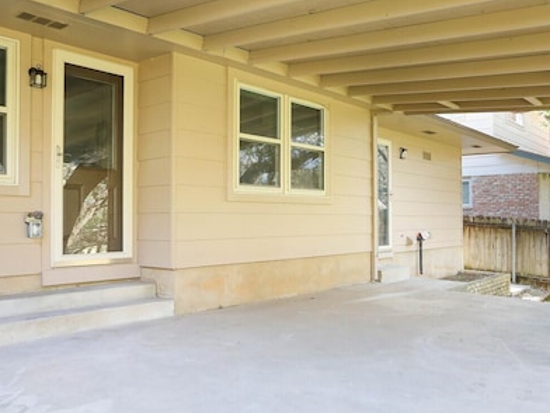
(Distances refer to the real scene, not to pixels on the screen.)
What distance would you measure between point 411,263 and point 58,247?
617cm

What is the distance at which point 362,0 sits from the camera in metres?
4.29

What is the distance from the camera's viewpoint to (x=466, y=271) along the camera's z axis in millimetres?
10930

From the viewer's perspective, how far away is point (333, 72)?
233 inches

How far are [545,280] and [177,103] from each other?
28.4 ft

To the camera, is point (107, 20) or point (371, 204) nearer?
point (107, 20)

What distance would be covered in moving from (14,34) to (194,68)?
1.53m

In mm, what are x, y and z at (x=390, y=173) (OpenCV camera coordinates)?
(1941, -549, 8867)

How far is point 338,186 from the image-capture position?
282 inches

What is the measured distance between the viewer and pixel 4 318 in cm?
428

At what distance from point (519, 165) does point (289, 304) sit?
34.0 ft

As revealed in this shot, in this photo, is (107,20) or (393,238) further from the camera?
(393,238)

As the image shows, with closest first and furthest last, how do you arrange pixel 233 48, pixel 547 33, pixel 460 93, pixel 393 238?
1. pixel 547 33
2. pixel 233 48
3. pixel 460 93
4. pixel 393 238

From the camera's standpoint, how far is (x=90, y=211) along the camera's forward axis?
205 inches

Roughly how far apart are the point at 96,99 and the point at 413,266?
20.0 feet

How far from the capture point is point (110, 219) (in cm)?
538

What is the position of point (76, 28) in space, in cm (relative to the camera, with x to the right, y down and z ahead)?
(-164, -148, 473)

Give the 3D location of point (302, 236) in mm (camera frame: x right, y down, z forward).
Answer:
(341, 371, 6546)

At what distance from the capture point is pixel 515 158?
44.4 ft

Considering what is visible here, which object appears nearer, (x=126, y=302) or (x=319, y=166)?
(x=126, y=302)

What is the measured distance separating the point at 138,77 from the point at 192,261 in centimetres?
193

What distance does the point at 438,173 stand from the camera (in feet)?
33.6

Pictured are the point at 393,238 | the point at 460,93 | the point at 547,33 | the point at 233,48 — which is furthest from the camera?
the point at 393,238
